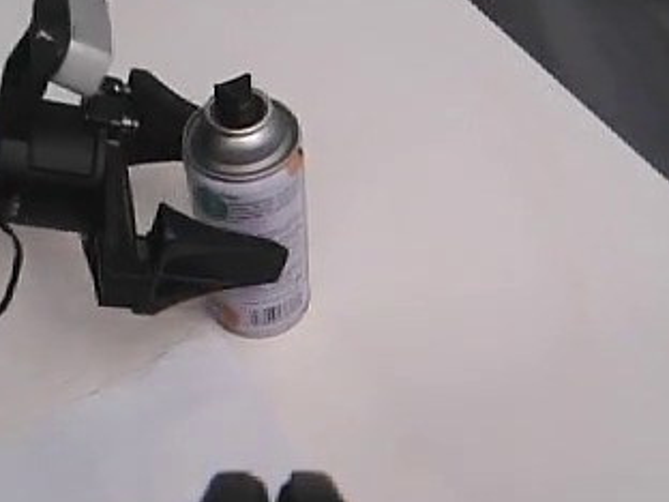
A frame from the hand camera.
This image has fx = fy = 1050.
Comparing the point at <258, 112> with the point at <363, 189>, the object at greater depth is the point at <363, 189>.
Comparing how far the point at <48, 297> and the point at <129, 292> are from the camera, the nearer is the point at <129, 292>.
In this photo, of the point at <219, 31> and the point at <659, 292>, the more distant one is the point at <219, 31>.
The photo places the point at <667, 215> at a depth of 63.6 centimetres.
